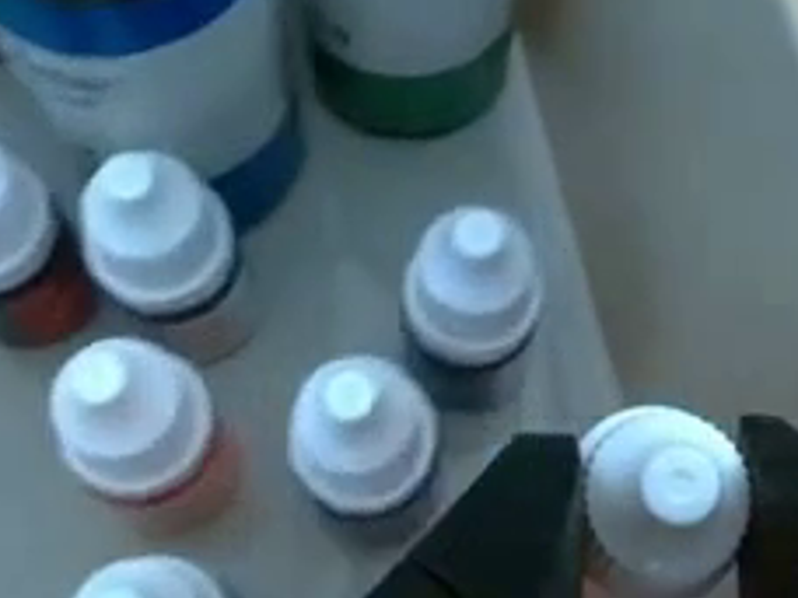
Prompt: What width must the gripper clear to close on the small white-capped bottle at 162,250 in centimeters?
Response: 1.7 cm

